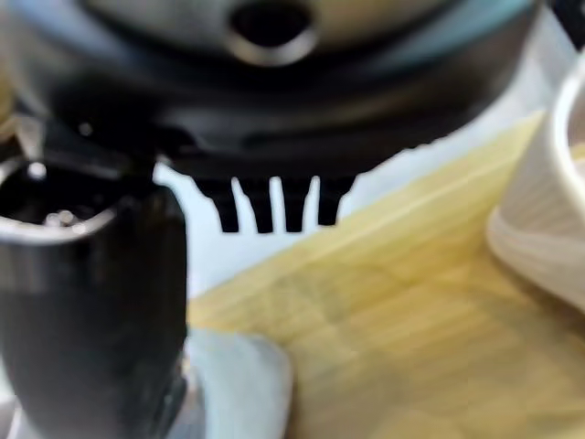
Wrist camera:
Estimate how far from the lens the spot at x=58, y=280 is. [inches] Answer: 2.3 in
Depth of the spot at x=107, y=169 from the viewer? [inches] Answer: 2.5 in
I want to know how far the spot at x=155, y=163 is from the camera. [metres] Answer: 0.066 m
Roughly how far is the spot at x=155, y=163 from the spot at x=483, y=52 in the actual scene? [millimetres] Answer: 68 mm
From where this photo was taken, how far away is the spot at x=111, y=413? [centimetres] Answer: 8.8 cm
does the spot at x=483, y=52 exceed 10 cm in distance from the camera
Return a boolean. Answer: false
